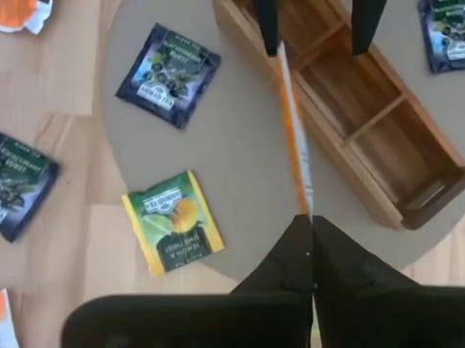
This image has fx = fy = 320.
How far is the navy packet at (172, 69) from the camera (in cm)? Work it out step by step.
Physical size ≈ 7.4 cm
Edge pixels: (150, 111), (190, 39)
Size in pixels = √((190 − 150)² + (111 − 39)²) = 82 px
Depth = focal length × physical size / size in pixels = 320 × 7.4 / 82 = 28.9 cm
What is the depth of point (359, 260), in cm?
7.2
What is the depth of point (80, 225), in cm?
27.1
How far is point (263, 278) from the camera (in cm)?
6.3
